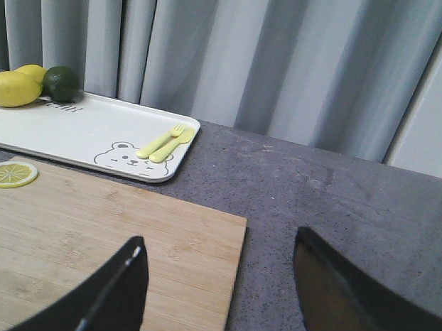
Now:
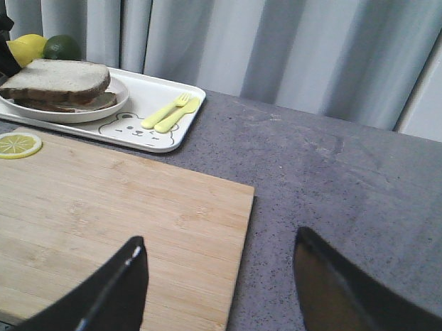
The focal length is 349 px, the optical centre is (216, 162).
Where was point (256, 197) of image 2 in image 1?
[248, 228]
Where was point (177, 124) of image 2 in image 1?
[171, 154]
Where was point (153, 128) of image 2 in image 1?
[147, 157]
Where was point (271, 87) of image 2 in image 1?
[263, 118]
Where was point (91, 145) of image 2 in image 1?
[86, 175]
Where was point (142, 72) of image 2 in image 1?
[138, 102]
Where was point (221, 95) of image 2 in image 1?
[215, 126]
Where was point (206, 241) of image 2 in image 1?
[198, 273]
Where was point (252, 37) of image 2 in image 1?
[246, 71]
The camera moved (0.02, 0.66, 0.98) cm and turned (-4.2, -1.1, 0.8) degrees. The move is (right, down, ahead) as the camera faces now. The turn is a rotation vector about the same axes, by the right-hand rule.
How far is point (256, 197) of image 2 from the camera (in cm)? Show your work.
Same point in image 1: (248, 228)
Lens distortion: small
Without the rotation = (248, 228) rotated by (4.2, 1.1, -0.8) degrees = (255, 201)
Shift in y = 201 - 197 = 4 px, too small to triangulate
Depth by eye ~ 45.3 cm
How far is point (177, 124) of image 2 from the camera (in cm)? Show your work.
Same point in image 1: (171, 154)
Lens distortion: small
Without the rotation = (171, 154) rotated by (4.2, 1.1, -0.8) degrees = (177, 129)
Shift in y = 129 - 124 = 5 px, too small to triangulate
Depth by eye ~ 57.6 cm
